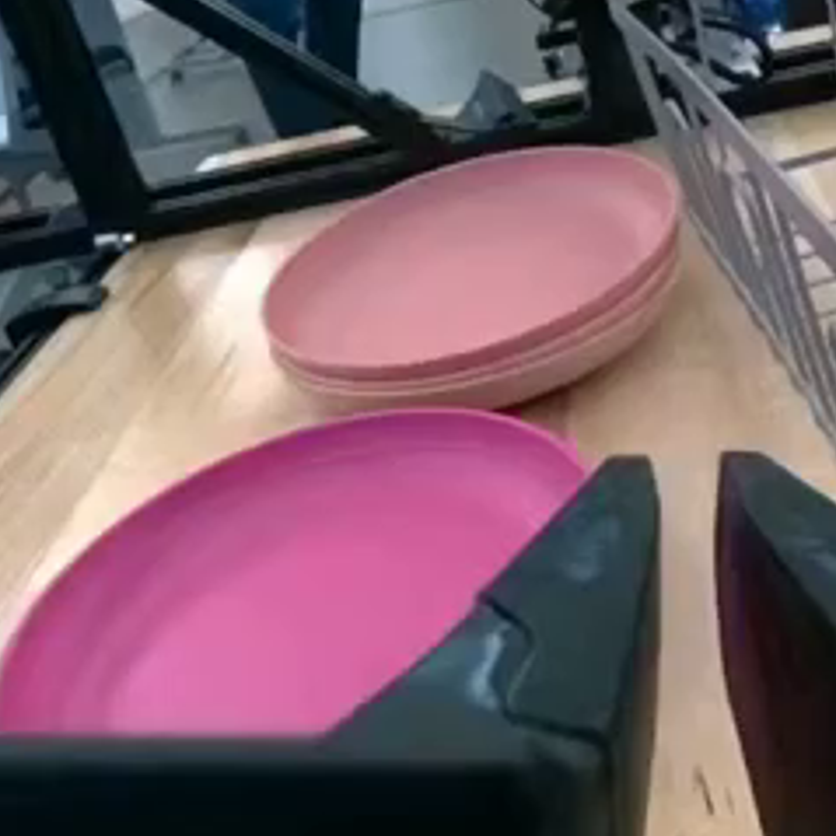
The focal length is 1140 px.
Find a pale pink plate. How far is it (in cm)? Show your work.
Position in the image: (501, 243)
Opposite edges: (271, 331), (673, 197)
Apparent span = sqrt((673 - 271)^2 + (331 - 197)^2) = 424 px
Actual span: about 19.6 cm
Depth = focal length * actual span / apparent span = 1140 * 19.6 / 424 = 52.7 cm
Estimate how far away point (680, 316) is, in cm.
52.0
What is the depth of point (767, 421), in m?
0.430
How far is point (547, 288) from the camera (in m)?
0.530
